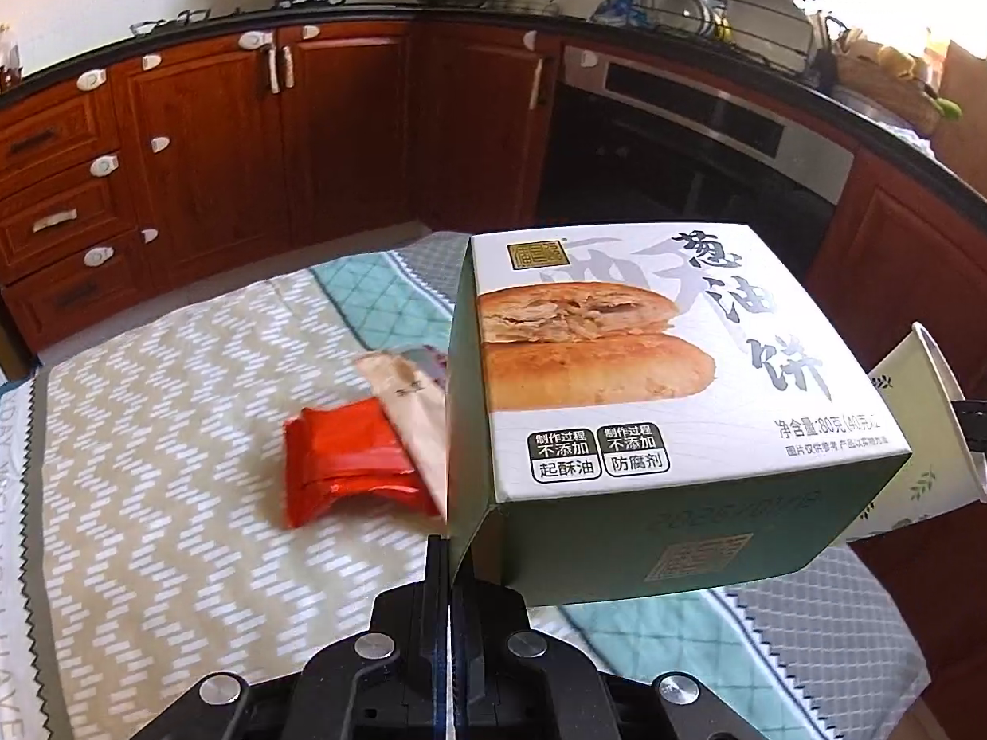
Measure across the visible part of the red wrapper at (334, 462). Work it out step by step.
Actual size ≈ 7.4 cm
Edges: (284, 467), (409, 456)
Size in pixels = √((409 − 284)² + (467 − 456)²) = 125 px
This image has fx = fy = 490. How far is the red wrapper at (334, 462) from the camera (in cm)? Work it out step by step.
Distance = focal length × actual size ÷ size in pixels = 490 × 7.4 ÷ 125 = 29.0 cm
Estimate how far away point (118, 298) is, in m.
1.068
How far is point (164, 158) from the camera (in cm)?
90.9
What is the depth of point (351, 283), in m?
0.441
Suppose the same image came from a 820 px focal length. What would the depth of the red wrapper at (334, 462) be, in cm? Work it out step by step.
Distance = focal length × actual size ÷ size in pixels = 820 × 7.4 ÷ 125 = 48.5 cm
